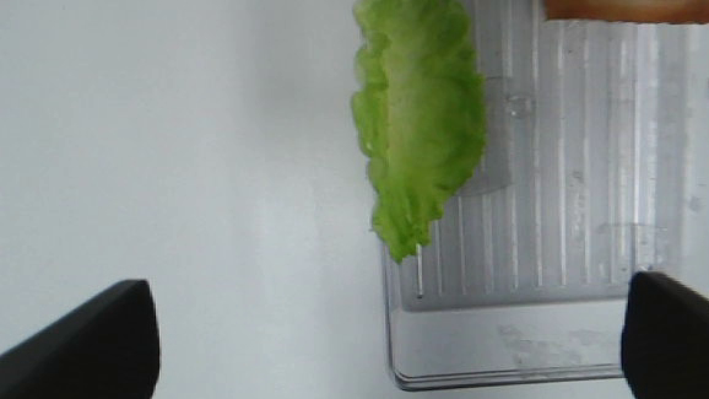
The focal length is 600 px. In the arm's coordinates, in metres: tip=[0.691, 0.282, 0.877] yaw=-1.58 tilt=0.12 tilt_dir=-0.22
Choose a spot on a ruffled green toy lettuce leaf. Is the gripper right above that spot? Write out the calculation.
Ruffled green toy lettuce leaf: at (418, 107)
Going straight down, the gripper lands at: (377, 168)
Offset right in the image ≈ 0.018 m
Offset up in the image ≈ 0.020 m
Image right, in the arm's axes = (cos(yaw), sin(yaw)) = (cos(-1.58), sin(-1.58)) = (-0.009, -1.000)
Image up, in the arm's axes = (-sin(yaw), cos(yaw)) = (1.000, -0.009)
Move = offset right * image right + offset up * image up = 0.018 * (-0.009, -1.000) + 0.020 * (1.000, -0.009) = (0.020, -0.018) m
New position = tip + move = (0.691, 0.282) + (0.020, -0.018) = (0.711, 0.264) m
Length of the move = sqrt(0.020^2 + (-0.018)^2) = 0.027 m
Lined up (within 0.02 m)? 0.027 >= 0.02, so no
